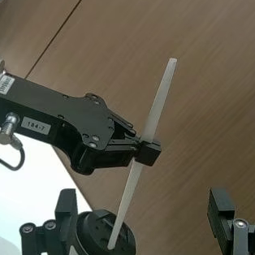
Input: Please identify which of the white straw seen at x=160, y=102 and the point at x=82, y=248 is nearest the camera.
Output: The white straw seen at x=160, y=102.
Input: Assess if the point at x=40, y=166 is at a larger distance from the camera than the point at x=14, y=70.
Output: No.
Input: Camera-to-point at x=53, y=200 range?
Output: ~53.3cm.
